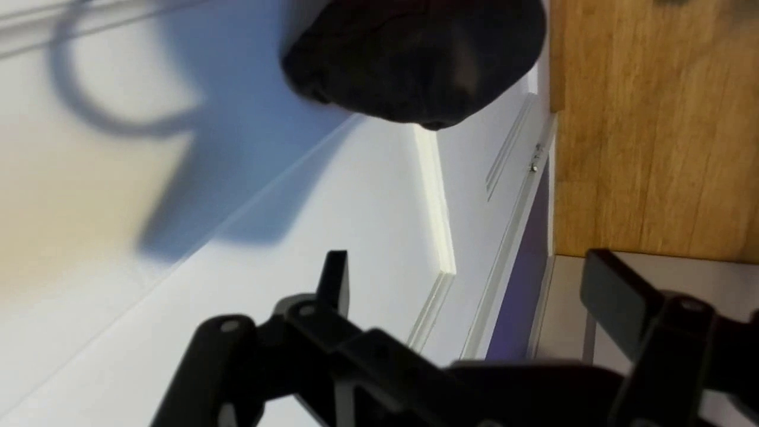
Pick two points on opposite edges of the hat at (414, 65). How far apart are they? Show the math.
Actual size ≈ 15.0 cm
Endpoints: (281, 65), (533, 65)
Size in pixels = 533 - 281 = 252 px
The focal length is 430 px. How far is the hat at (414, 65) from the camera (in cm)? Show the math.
Depth = focal length · actual size / size in pixels = 430 · 15.0 / 252 = 25.6 cm
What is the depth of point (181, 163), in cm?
20.0
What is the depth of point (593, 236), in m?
1.520
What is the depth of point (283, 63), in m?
0.256
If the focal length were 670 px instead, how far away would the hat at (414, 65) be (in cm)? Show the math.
Depth = focal length · actual size / size in pixels = 670 · 15.0 / 252 = 39.9 cm
